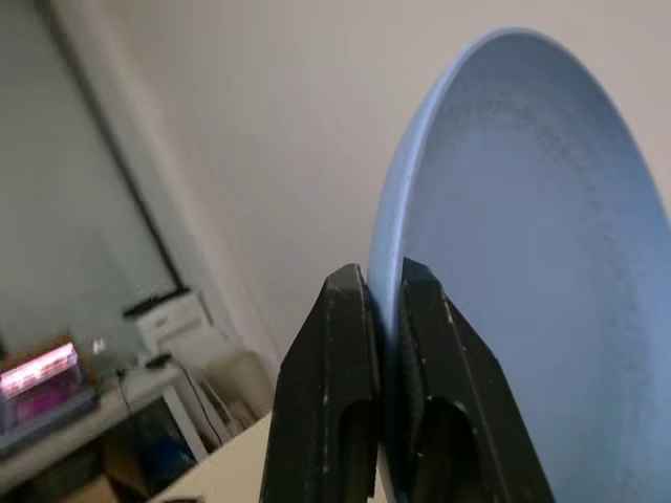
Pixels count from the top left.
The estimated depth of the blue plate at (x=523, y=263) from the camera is 15 cm.
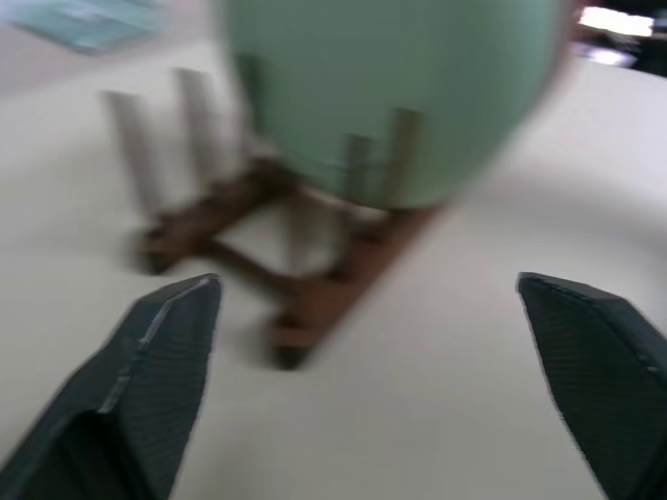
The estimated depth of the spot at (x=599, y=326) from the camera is 7 cm.
